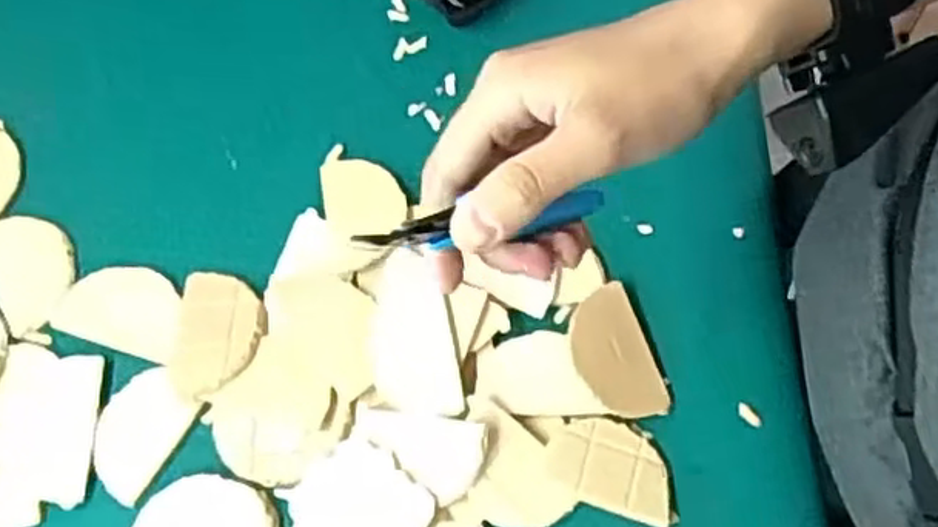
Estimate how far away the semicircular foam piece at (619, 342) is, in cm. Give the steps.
Edge pixels: (596, 289), (648, 418)
True span: about 7.3 cm
Span in pixels = sqrt((648 - 596)^2 + (418 - 289)^2) = 139 px
Focal length: about 960 px
Depth = focal length * true span / span in pixels = 960 * 7.3 / 139 = 50.4 cm
